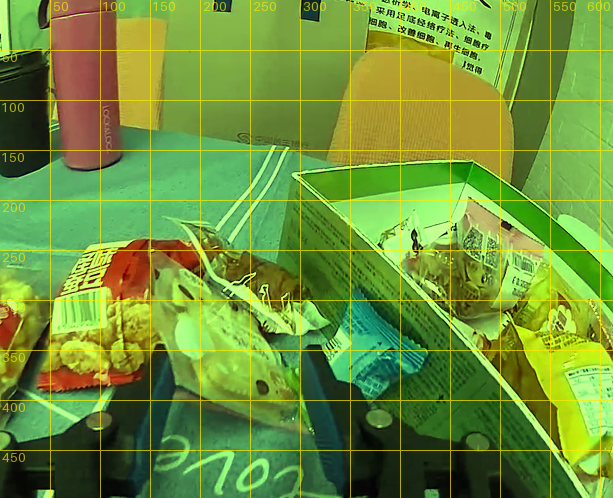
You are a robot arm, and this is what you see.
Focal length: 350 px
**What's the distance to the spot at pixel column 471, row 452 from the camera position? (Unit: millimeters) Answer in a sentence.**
The z-distance from the camera to the spot at pixel column 471, row 452 is 66 mm.

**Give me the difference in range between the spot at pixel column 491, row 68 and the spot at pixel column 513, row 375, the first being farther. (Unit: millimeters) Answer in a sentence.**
The depth of the spot at pixel column 491, row 68 exceeds that of the spot at pixel column 513, row 375 by 642 mm.

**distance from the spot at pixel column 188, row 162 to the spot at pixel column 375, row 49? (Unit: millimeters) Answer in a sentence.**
A straight line from the spot at pixel column 188, row 162 to the spot at pixel column 375, row 49 would be 439 mm long.

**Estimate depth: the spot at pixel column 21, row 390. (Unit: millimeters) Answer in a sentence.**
The spot at pixel column 21, row 390 lies at roughly 114 mm from the camera.

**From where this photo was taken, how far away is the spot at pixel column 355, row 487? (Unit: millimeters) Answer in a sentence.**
In this image, the depth of the spot at pixel column 355, row 487 is roughly 63 mm.

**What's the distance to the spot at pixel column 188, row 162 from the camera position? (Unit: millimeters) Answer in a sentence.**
The spot at pixel column 188, row 162 has a depth from the camera of 326 mm.

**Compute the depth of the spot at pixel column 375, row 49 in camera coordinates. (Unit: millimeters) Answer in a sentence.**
The spot at pixel column 375, row 49 is at a depth of 556 mm.

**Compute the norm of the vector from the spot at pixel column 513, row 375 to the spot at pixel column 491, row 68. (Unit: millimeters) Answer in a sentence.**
The distance from the spot at pixel column 513, row 375 to the spot at pixel column 491, row 68 is 957 mm.

